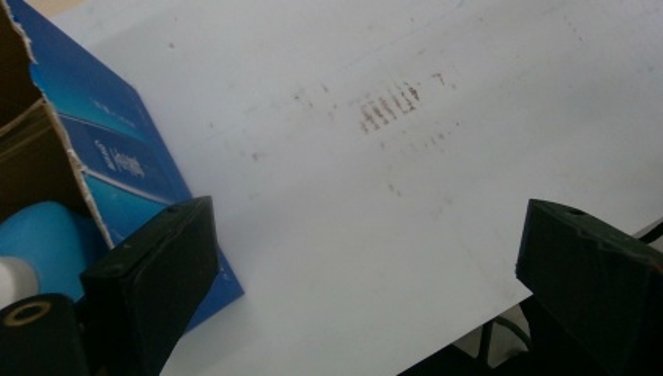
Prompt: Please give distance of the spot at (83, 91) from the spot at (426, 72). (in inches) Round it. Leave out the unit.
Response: 12

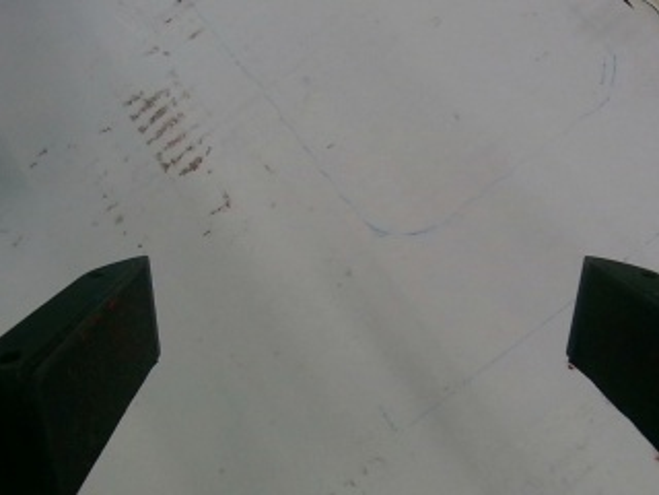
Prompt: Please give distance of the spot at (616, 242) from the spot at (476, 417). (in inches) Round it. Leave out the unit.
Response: 4

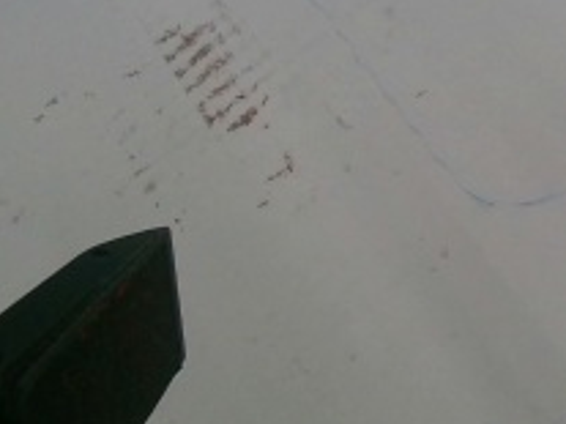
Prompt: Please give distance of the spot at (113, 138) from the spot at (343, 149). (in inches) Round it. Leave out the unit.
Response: 5

